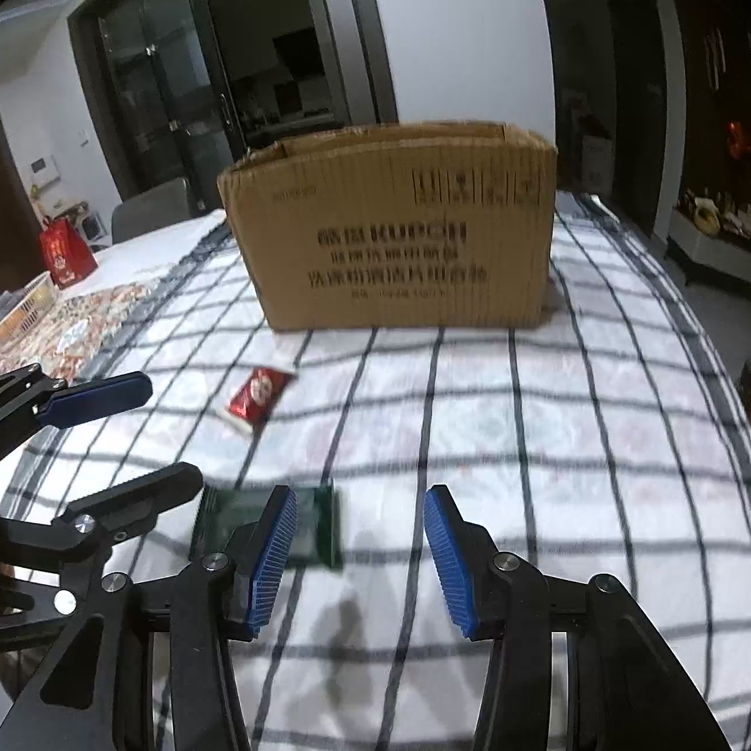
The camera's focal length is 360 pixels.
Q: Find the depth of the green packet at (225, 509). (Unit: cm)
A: 20.0
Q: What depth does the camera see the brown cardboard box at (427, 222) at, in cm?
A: 21.5
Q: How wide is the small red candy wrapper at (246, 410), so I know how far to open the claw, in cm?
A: 2.7
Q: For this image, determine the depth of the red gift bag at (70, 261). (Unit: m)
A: 0.648
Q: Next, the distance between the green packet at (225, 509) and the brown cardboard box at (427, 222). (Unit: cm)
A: 22.5
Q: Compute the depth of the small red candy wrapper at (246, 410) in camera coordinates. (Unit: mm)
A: 242
